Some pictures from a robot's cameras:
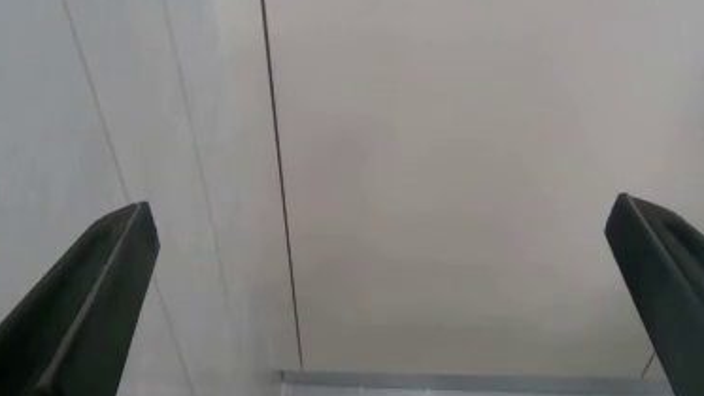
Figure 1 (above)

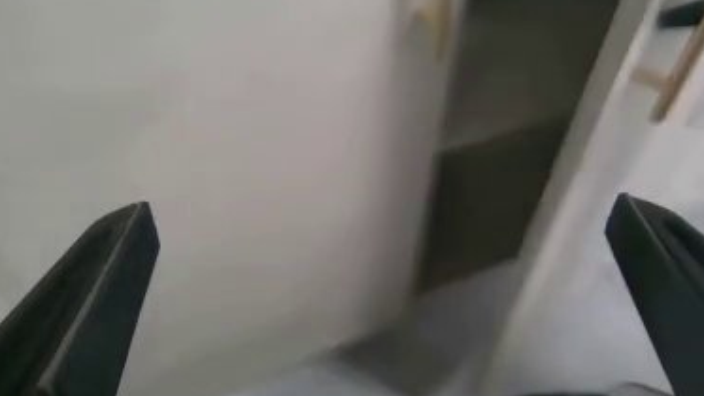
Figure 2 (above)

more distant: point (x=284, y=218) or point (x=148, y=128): Point (x=284, y=218).
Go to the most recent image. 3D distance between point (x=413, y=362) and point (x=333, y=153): 45.8 cm.
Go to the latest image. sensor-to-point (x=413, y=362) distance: 94.4 cm.
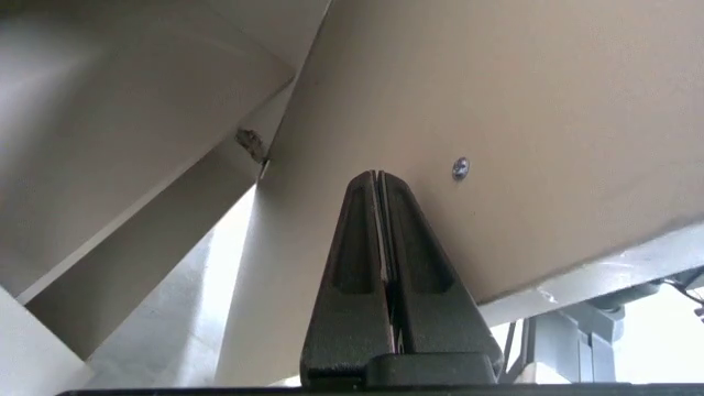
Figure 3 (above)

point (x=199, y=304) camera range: 70.7 cm.
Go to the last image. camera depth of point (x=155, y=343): 64.1 cm.
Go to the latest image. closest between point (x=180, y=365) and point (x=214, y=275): Point (x=180, y=365).
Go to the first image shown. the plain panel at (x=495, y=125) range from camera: 54.9 cm.
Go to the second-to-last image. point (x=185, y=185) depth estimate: 56.2 cm.
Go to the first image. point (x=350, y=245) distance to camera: 64.8 cm.
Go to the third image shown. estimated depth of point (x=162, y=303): 67.7 cm.
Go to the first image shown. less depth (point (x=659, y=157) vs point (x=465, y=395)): Point (x=659, y=157).
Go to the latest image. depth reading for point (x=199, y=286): 72.1 cm.
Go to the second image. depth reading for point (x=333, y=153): 61.8 cm.
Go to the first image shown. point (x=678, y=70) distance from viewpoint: 51.4 cm.
